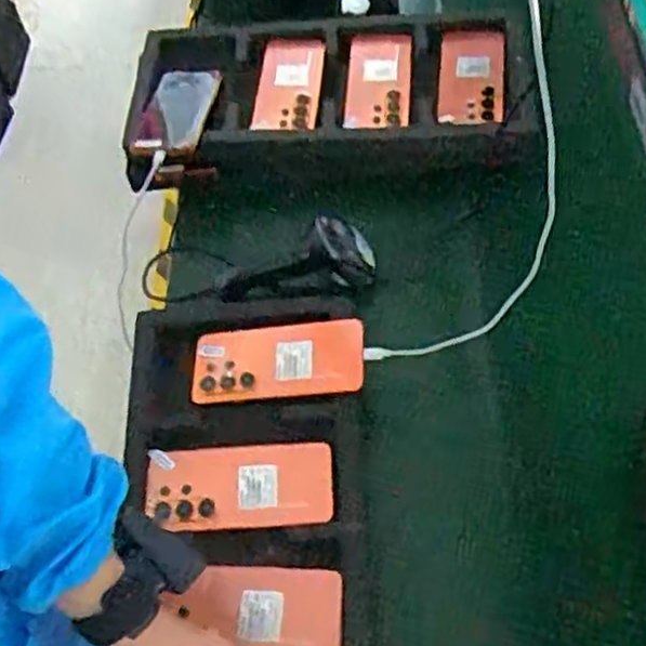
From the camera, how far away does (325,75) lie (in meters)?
1.009

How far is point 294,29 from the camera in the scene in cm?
106.5

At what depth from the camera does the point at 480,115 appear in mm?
959

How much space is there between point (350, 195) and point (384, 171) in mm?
52

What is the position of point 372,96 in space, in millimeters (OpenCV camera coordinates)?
(62, -283, 976)

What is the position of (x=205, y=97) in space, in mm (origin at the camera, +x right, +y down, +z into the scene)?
(-152, -289, 1009)

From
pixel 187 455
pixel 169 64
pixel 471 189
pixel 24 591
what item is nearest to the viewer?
pixel 24 591

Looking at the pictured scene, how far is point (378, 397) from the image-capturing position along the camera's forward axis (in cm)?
75.4

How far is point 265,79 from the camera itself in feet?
3.263

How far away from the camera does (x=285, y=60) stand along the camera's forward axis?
40.17 inches

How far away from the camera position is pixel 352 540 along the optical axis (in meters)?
0.694

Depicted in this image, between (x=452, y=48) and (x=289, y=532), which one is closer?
(x=289, y=532)

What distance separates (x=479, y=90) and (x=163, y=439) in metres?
0.583

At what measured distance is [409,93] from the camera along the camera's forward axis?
3.240 ft

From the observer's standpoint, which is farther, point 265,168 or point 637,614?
point 265,168

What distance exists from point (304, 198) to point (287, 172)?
0.123 ft

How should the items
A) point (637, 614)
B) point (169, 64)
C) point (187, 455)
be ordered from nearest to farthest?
point (637, 614)
point (187, 455)
point (169, 64)

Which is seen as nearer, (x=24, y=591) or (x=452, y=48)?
(x=24, y=591)

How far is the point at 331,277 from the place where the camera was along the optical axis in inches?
34.72

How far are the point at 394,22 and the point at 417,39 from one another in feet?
0.143

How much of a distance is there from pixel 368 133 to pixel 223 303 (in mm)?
292

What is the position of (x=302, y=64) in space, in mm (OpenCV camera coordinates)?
(-26, -333, 1008)

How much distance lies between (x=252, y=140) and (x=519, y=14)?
0.650 meters
